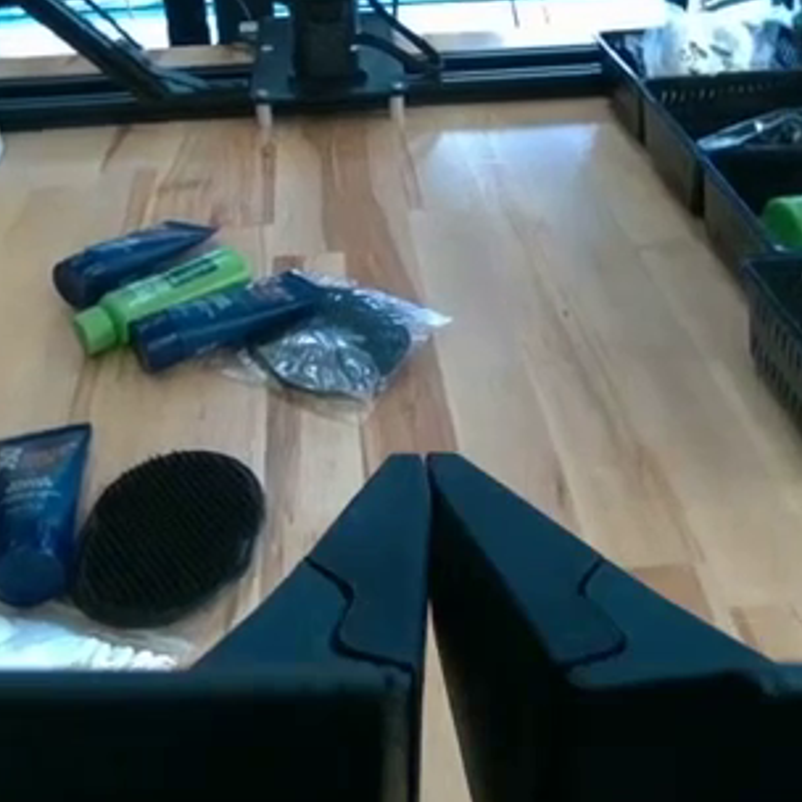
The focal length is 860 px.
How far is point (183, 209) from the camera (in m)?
0.580
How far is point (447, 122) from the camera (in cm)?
68.2
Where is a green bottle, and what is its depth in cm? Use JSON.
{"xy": [217, 270], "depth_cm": 47.5}
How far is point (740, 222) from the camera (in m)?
0.457
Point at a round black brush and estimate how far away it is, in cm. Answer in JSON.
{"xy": [170, 531], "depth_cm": 35.3}
